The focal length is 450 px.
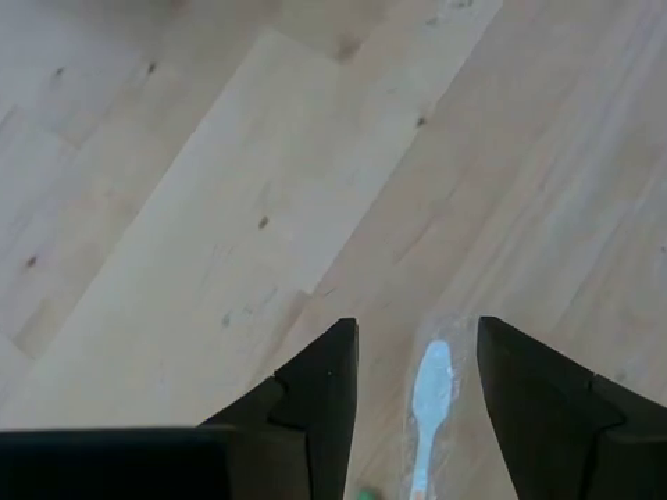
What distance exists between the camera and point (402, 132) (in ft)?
0.662

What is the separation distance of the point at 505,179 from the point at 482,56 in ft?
0.193

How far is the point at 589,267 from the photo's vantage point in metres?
0.177

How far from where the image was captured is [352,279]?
0.646 ft

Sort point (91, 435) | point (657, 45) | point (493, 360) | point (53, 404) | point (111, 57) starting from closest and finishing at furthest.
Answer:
point (91, 435) < point (493, 360) < point (657, 45) < point (53, 404) < point (111, 57)

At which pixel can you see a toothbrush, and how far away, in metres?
(428, 404), 0.182 metres

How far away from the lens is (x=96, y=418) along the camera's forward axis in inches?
8.33

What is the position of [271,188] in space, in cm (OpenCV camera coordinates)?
(-2.8, -2.8, 21.1)

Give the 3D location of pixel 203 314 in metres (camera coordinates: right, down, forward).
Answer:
(-0.058, 0.029, 0.208)

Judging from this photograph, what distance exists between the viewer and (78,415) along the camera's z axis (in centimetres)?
21.4

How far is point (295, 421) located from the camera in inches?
2.40

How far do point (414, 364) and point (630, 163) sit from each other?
125 millimetres

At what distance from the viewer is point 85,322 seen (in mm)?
220

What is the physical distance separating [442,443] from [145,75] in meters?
0.223

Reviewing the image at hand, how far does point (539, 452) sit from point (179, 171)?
0.647 ft

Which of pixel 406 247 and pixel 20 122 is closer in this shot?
pixel 406 247

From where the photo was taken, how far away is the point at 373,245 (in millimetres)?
197

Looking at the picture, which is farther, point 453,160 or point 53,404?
point 53,404
